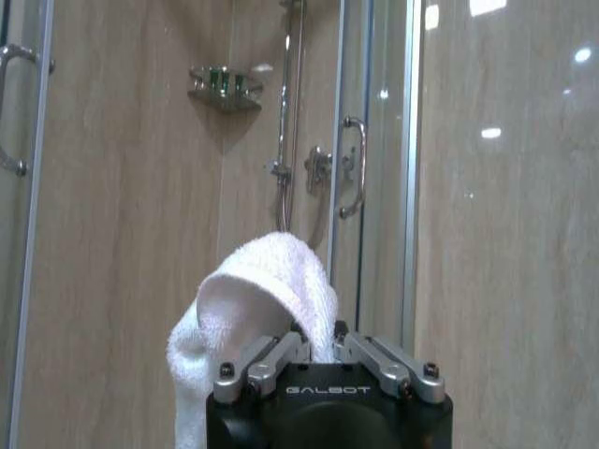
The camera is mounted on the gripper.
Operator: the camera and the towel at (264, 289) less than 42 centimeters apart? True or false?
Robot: true
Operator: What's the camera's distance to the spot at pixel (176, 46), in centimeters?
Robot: 112.6 centimeters or so.
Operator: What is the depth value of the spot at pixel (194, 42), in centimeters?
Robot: The depth is 118.6 centimeters.
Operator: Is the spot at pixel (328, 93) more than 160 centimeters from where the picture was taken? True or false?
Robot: false
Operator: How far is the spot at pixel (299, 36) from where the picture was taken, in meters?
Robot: 1.143 meters.
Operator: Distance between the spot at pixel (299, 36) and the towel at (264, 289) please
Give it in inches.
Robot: Roughly 44.3 inches in a straight line.
